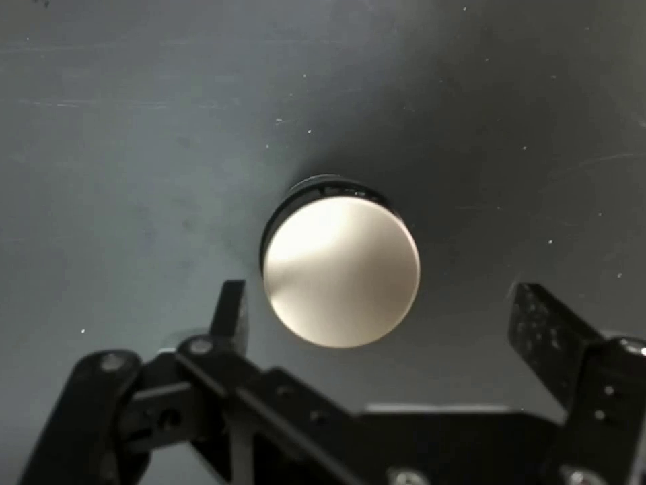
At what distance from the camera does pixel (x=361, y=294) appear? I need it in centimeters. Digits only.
17.4
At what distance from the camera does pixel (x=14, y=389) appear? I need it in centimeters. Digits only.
30.3
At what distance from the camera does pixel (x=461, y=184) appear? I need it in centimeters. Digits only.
28.7
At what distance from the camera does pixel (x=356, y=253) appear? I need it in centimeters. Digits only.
16.9
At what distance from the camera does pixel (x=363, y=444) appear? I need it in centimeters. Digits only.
7.7
